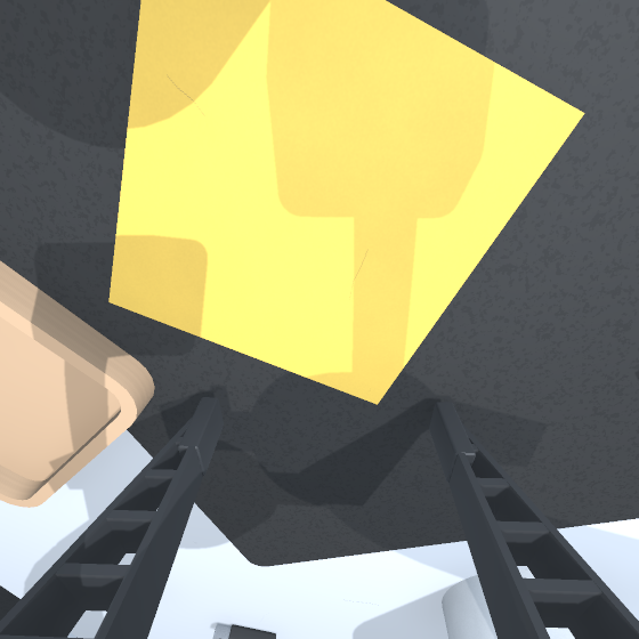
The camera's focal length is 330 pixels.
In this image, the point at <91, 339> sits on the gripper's left.
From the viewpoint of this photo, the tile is 9 cm away.
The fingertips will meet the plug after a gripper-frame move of 6 cm left, 24 cm down and 0 cm forward.
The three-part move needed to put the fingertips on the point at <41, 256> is 10 cm left, 6 cm up and 1 cm forward.
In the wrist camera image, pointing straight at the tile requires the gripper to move up.
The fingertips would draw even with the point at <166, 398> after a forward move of 1 cm.
